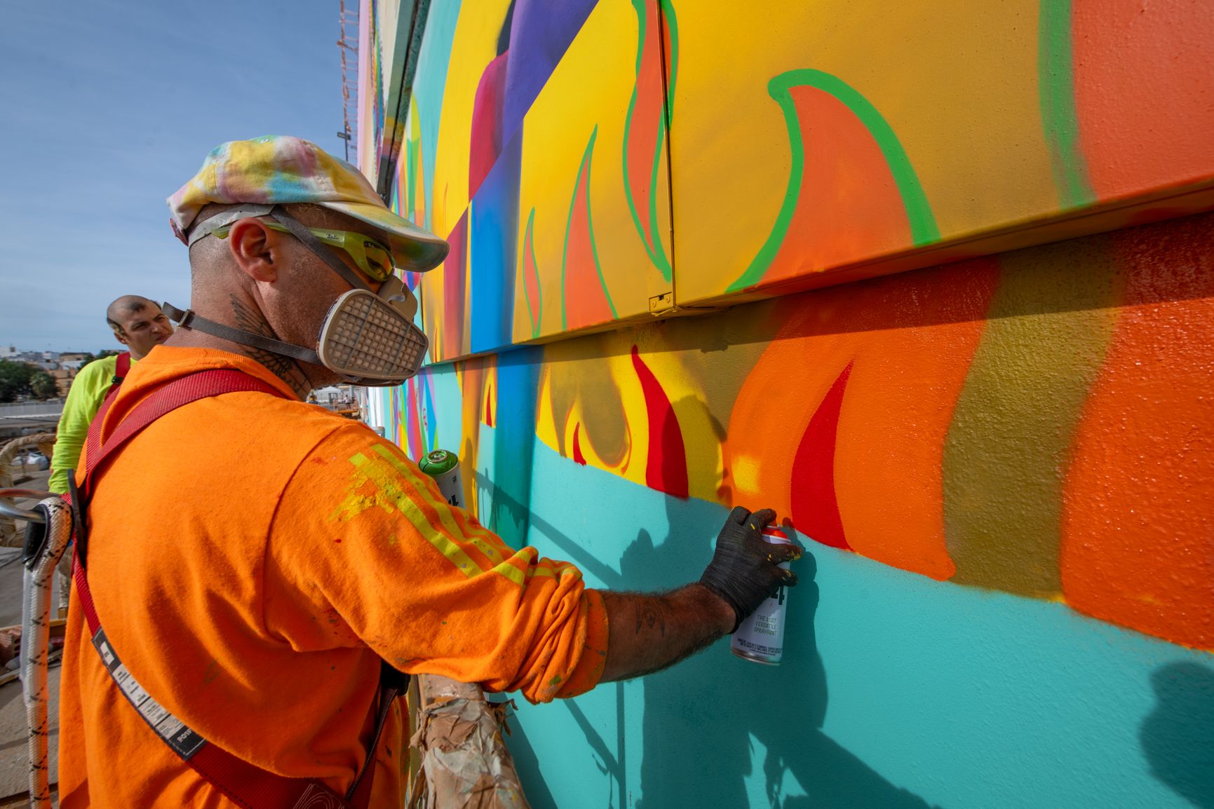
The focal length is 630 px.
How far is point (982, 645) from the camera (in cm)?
41.0
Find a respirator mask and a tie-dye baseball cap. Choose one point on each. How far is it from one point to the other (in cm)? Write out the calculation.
Respirator mask: pixel (348, 322), depth ≈ 62.3 cm
Tie-dye baseball cap: pixel (300, 184), depth ≈ 58.8 cm
Gap in the image plane ≈ 12.9 cm
Depth gap = 62.3 - 58.8 = 3.5 cm
Total distance = sqrt(gap in the image plane^2 + depth gap^2) = sqrt(12.9^2 + 3.5^2) = 13.4 cm
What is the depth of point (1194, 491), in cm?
33.1
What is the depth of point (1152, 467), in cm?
34.2
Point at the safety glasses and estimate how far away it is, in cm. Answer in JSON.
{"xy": [341, 242], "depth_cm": 61.3}
